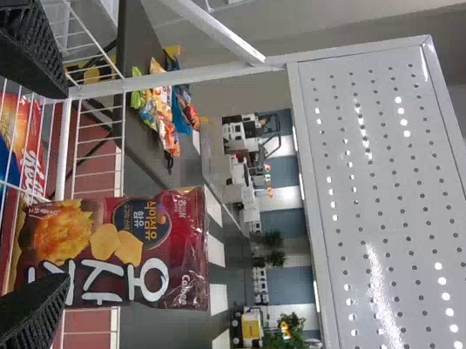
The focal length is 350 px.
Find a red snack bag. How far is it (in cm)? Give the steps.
Location: (125, 249)
Opposite edges: (22, 248), (205, 248)
Size in pixels = 205 - 22 = 183 px
True size: about 21.0 cm
Depth = focal length * true size / size in pixels = 350 * 21.0 / 183 = 40.2 cm
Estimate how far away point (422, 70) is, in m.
0.441
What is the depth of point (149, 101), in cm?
135.5
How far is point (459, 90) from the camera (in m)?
2.361
